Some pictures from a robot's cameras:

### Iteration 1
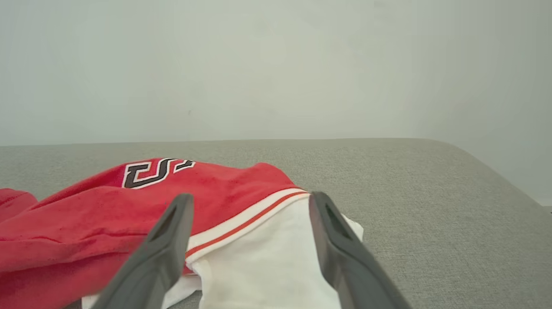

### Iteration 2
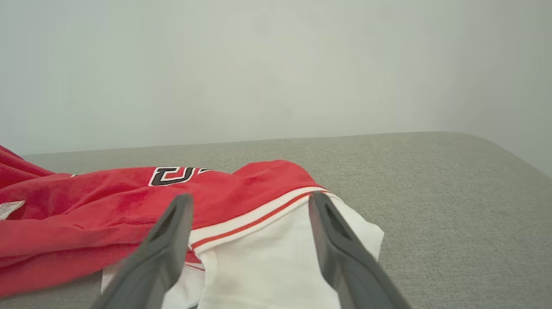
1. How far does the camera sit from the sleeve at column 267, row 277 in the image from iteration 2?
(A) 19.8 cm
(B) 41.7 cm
A
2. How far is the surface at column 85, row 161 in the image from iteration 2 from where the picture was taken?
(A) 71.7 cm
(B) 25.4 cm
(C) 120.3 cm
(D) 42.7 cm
D
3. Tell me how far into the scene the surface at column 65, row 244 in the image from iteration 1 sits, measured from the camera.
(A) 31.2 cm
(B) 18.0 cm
B
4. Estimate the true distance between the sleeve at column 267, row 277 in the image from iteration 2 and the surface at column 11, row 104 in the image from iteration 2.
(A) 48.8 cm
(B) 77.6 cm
B
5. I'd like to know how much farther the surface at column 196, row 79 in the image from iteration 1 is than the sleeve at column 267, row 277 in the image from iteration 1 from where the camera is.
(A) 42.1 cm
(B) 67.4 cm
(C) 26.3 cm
A
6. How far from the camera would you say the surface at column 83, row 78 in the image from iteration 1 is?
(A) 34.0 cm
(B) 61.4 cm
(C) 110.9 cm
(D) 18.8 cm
B
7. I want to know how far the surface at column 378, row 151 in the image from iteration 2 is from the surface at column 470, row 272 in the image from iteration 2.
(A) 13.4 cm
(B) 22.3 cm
B
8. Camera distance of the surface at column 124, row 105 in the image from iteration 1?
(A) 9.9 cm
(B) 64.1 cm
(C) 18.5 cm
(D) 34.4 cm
B
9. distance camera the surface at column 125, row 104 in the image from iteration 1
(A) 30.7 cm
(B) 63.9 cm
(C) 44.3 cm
B
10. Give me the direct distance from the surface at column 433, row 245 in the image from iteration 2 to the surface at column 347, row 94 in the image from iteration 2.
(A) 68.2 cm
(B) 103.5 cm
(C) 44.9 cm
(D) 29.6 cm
C
